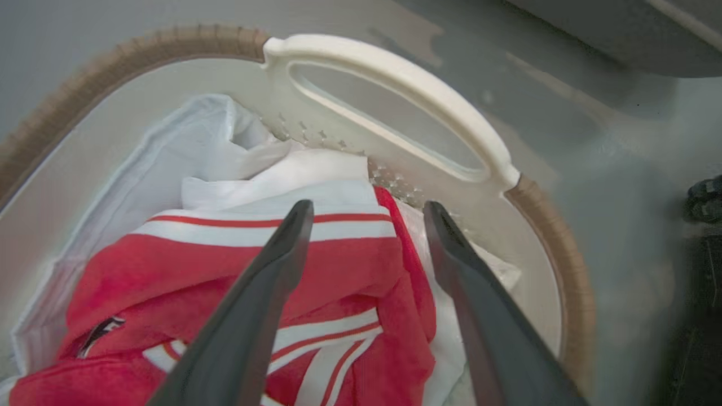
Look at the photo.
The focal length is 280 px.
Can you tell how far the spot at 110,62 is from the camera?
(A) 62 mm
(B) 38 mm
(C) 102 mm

C

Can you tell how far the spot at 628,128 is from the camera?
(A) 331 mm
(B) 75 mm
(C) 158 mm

A

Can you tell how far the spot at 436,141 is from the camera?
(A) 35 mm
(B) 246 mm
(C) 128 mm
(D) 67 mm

C

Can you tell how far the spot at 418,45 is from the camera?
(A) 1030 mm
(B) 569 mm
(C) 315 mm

C

